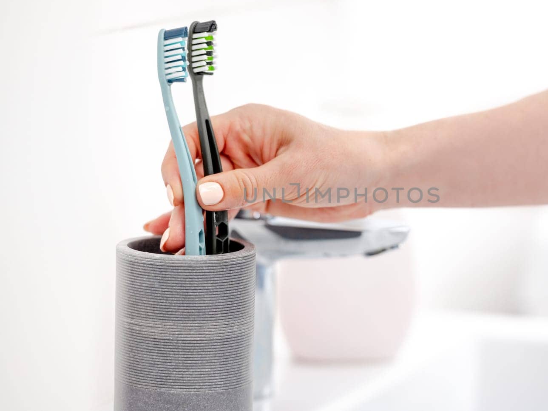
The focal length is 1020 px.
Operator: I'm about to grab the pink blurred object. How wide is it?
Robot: I'd put it at 8.7 cm.
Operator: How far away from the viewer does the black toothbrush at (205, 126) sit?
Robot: I'd say 57.4 cm.
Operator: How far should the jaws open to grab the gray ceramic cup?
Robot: The gray ceramic cup: about 7.3 cm.
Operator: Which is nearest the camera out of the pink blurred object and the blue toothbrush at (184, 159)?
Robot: Pretty sure it's the blue toothbrush.
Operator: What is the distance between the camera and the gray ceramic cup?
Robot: 54.0 cm, roughly.
